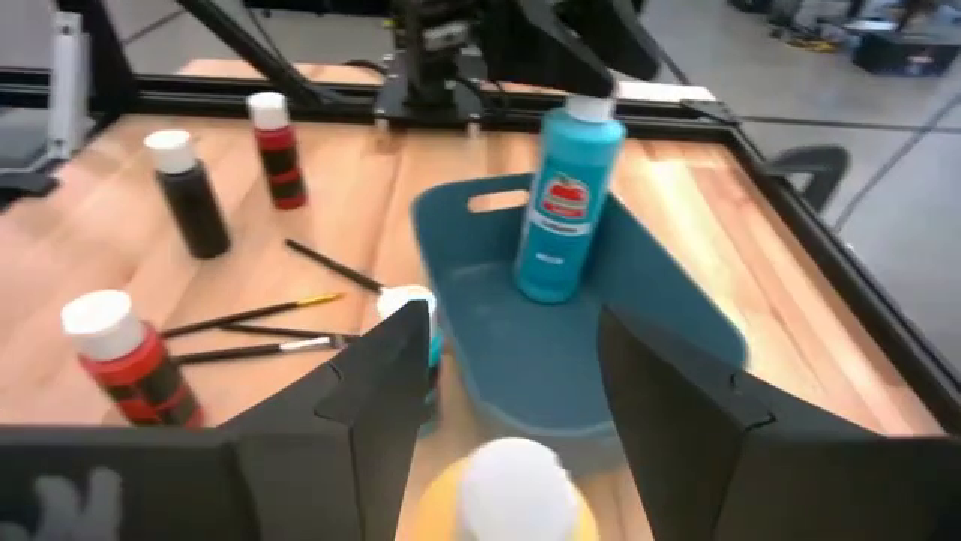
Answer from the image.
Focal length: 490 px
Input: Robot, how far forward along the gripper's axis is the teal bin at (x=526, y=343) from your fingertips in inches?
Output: 8.3 inches.
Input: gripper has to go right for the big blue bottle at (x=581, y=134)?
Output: Yes.
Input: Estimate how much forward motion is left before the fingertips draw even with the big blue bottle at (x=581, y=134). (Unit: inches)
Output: 7.9 inches.
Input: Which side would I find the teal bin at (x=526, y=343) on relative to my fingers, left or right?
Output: Right.
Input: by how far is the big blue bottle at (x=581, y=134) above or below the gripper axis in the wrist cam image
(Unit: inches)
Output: 1.2 inches up.
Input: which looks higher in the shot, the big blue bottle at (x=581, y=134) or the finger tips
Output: The big blue bottle at (x=581, y=134).
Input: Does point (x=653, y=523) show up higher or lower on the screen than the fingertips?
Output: Lower.
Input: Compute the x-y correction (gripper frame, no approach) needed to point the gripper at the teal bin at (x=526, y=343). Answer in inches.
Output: 1.0 inches right, then 4.5 inches down.
